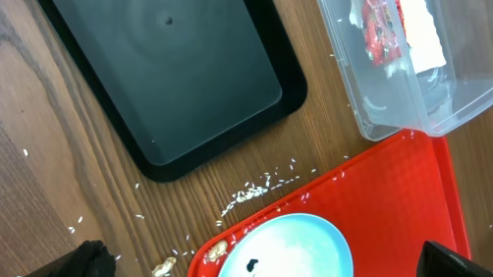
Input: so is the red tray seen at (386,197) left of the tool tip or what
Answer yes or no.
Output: no
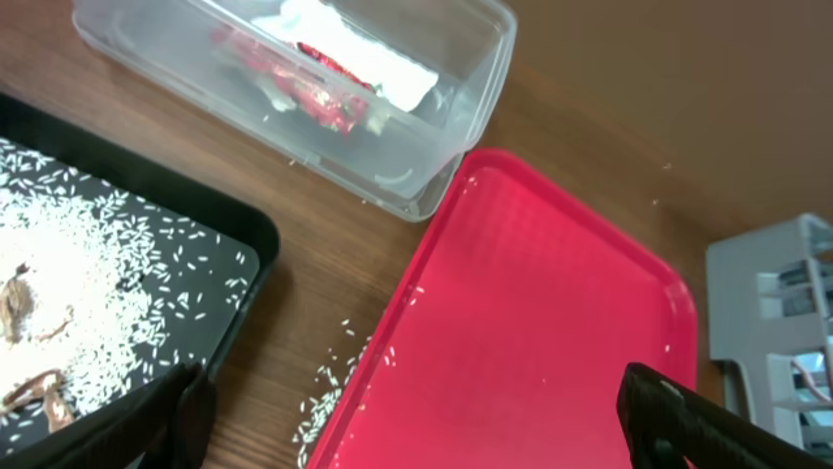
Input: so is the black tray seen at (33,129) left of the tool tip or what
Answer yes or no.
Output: yes
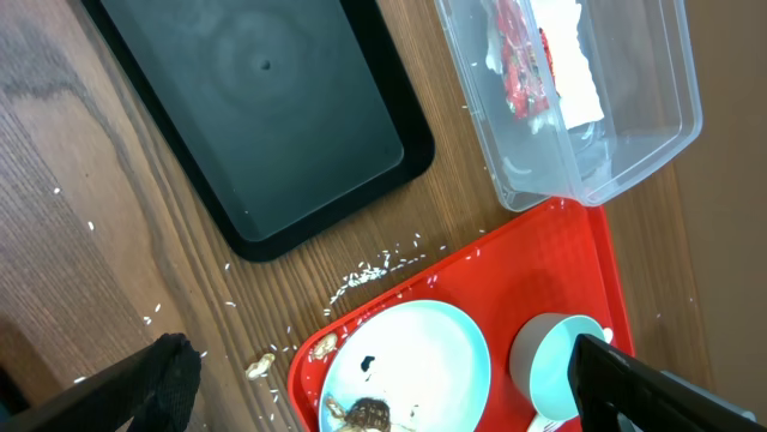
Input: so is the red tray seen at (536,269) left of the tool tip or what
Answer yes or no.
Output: no
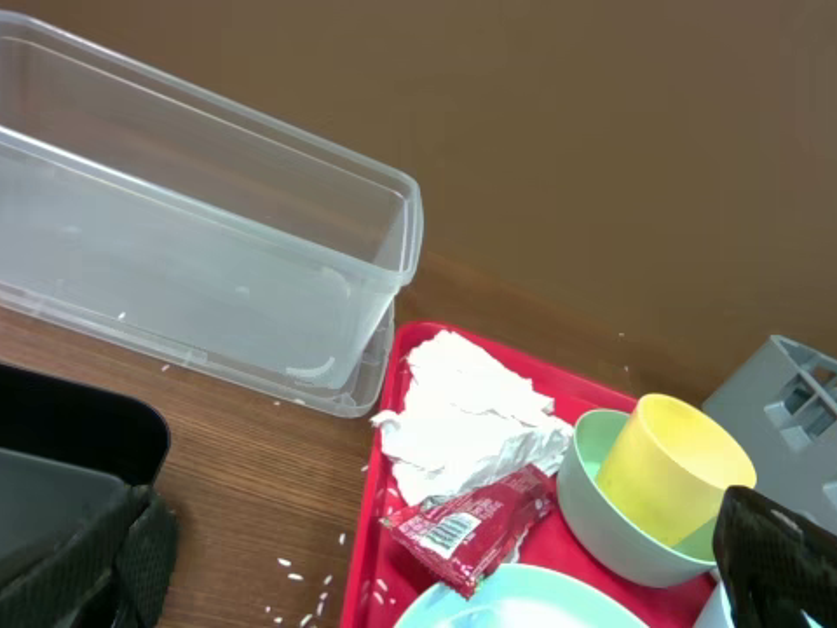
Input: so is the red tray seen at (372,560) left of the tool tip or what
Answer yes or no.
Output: yes
